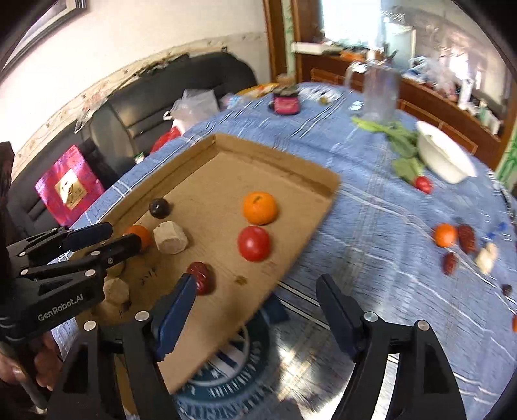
Q1. Is the pale chunk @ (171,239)'s center x pixel coordinate greater than the red tomato @ (254,241)'s? Answer in JSON.
A1. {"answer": "no"}

Q2. If a robot used the pale chunk's position as its estimate of where the red tomato @ (254,241) is, which way would that estimate be off in the image, right or left? Answer in JSON.
A2. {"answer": "left"}

